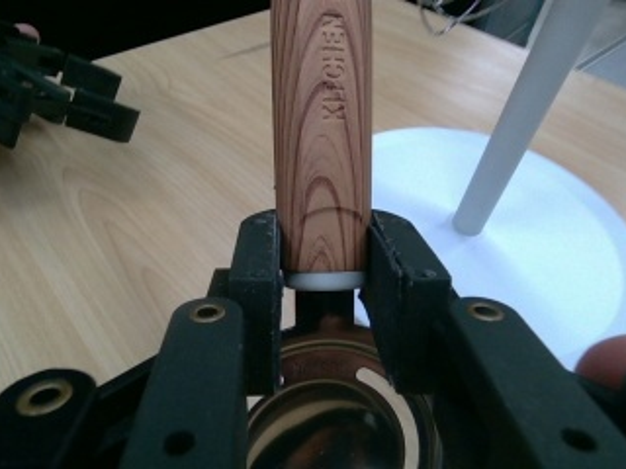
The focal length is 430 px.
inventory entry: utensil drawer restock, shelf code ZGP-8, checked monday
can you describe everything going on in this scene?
a dark gripper is holding a brown wood-grain handle with lettering pressed into it, above a light wood tabletop. behind it on the right is a round white base with a pale pole rising from it. another dark mechanical gripper pokes in at the left, and some thin wires show near the top right.
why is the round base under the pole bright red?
it isn't red, the round base is white.
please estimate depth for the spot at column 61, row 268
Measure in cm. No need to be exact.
24 cm
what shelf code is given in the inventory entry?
the shelf code is ZGP-8.
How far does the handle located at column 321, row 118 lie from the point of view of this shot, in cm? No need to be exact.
9 cm
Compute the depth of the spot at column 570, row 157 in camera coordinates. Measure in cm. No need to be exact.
35 cm
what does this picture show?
it's a close-up of a black gripper clamping a wood-grain utensil handle over a wooden table, with a white stand behind it.
